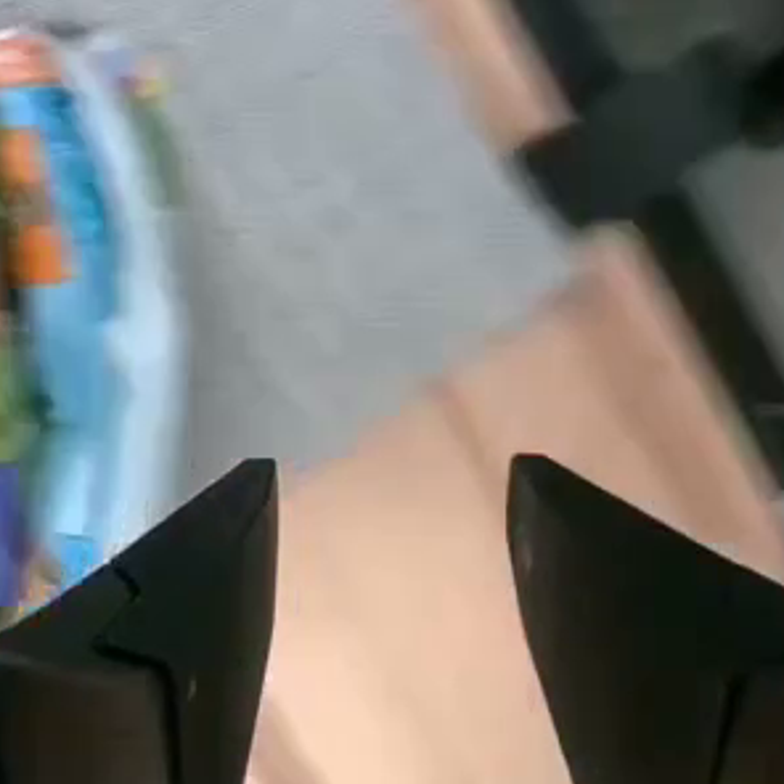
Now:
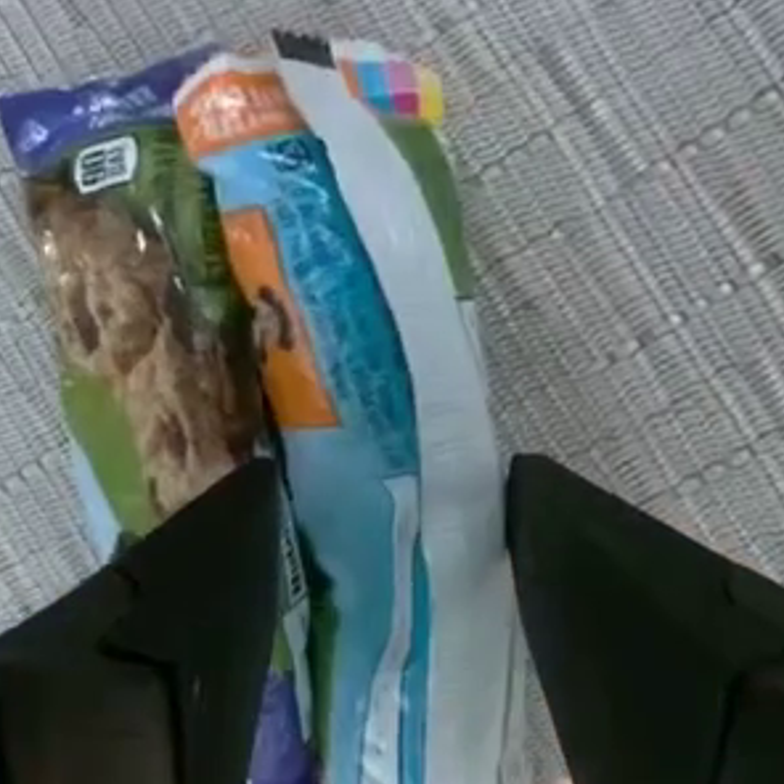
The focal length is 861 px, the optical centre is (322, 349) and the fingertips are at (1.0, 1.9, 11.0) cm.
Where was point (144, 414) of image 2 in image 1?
out of view
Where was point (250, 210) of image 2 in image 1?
[20, 131]
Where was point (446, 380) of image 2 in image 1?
[152, 254]
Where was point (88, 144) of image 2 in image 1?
out of view
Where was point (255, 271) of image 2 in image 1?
[19, 172]
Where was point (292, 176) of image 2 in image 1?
[55, 113]
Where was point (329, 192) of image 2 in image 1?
[81, 125]
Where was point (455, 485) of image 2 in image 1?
[152, 329]
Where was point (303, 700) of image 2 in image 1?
[19, 485]
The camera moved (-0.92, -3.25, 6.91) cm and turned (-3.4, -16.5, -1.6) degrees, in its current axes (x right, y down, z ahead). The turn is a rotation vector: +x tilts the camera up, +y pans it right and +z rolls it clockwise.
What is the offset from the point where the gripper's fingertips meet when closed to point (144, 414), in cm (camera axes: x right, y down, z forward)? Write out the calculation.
In image 1: out of view, so can't triangulate
Depth ~ 12.5 cm
Right of the camera = (x - centre x) * depth / focal length = (144 - 322) * 12.5 / 861 = -2.6 cm
Down from the camera = (y - centre y) * depth / focal length = (414 - 349) * 12.5 / 861 = 0.9 cm
From the fingertips = (right, down, depth) - fingertips = (-2.6, 0.9, 12.5) - (1.0, 1.9, 11.0) = (-3.6, -1.0, 1.5) cm
Between the fingers? no
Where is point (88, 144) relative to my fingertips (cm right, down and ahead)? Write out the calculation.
In image 1: out of view, so can't triangulate
Depth ~ 12.6 cm
Right of the camera = (x - centre x) * depth / focal length = (88 - 322) * 12.6 / 861 = -3.4 cm
Down from the camera = (y - centre y) * depth / focal length = (144 - 349) * 12.6 / 861 = -3.0 cm
From the fingertips = (right, down, depth) - fingertips = (-3.4, -3.0, 12.6) - (1.0, 1.9, 11.0) = (-4.4, -4.9, 1.6) cm
Between the fingers? no
